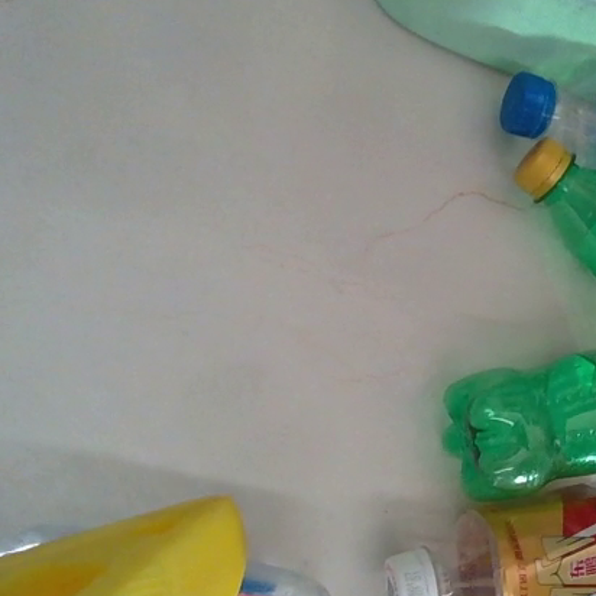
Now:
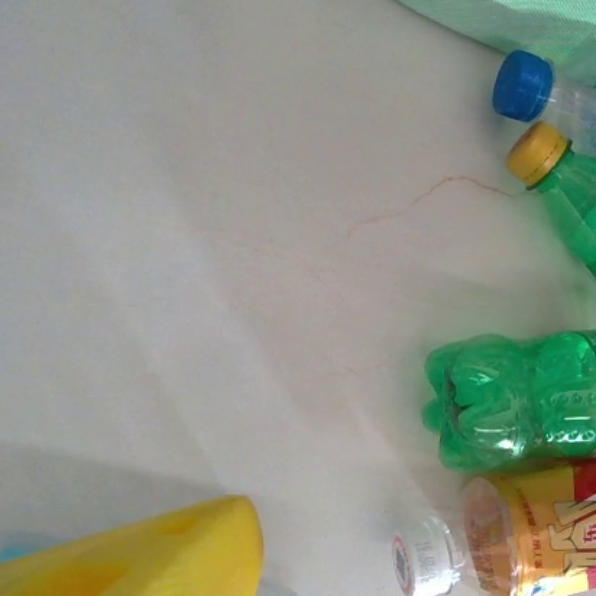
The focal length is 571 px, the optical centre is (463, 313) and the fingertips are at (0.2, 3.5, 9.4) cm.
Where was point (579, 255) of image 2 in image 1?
[585, 263]
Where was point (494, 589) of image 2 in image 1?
out of view
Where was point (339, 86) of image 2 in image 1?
[353, 110]
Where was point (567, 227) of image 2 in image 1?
[574, 237]
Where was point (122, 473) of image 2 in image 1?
[160, 473]
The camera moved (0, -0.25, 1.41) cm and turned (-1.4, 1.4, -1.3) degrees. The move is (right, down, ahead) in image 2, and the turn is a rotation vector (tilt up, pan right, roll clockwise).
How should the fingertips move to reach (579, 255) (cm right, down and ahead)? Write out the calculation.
Match in image 1: (585, 263)
Lens distortion: small
With the camera's turn undone = (585, 263) rotated by (1.4, -1.4, 1.3) degrees = (572, 252)
Disparity in x = 572 - 579 = -7 px, too small to triangulate
Depth by eye ≈ 28.8 cm
Right of the camera = (x - centre x) × depth / focal length = (579 - 463) × 28.8 / 571 = 5.9 cm
Down from the camera = (y - centre y) × depth / focal length = (255 - 313) × 28.8 / 571 = -2.9 cm
Offset = (right, down, depth) - fingertips = (5.9, -2.9, 28.8) - (0.2, 3.5, 9.4) = (5.7, -6.4, 19.4) cm
If I closed now, would that point be between the fingertips? no
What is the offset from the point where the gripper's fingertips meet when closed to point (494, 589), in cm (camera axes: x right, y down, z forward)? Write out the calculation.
Match in image 1: out of view, so can't triangulate
Depth by eye ≈ 23.8 cm
Right of the camera = (x - centre x) × depth / focal length = (494 - 463) × 23.8 / 571 = 1.3 cm
Down from the camera = (y - centre y) × depth / focal length = (589 - 313) × 23.8 / 571 = 11.5 cm
Offset = (right, down, depth) - fingertips = (1.3, 11.5, 23.8) - (0.2, 3.5, 9.4) = (1.1, 8.0, 14.4) cm
If I closed now, would that point be between the fingertips? no
